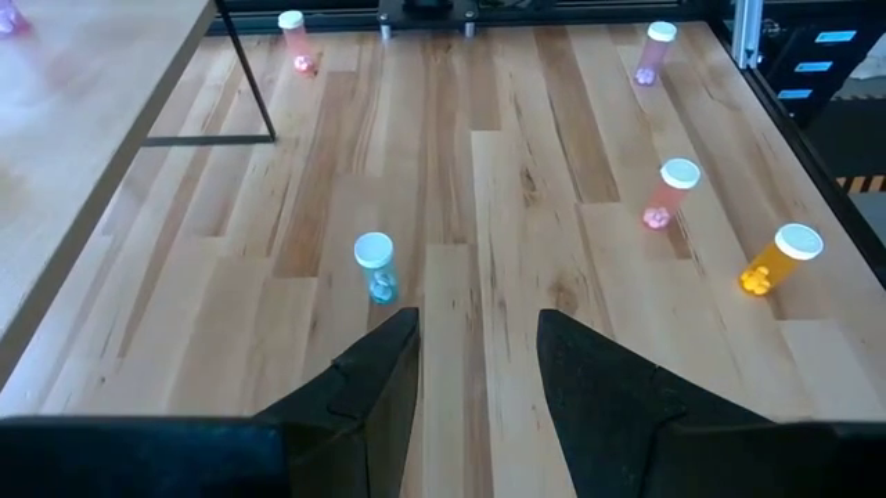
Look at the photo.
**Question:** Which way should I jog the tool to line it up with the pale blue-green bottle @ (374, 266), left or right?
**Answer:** left

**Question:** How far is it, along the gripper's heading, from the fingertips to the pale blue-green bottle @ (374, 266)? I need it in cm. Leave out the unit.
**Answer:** 18.6

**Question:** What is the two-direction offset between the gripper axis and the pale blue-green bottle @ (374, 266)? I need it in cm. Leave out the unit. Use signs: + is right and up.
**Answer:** [-5.9, -5.7]

